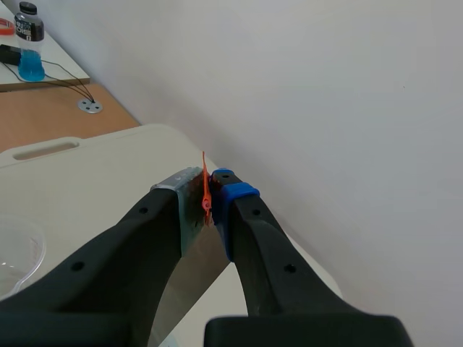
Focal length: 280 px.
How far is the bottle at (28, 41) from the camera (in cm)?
75.8
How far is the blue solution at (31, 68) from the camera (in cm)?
82.2
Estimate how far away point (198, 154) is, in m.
0.633
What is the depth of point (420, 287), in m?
0.594
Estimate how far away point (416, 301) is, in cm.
60.9
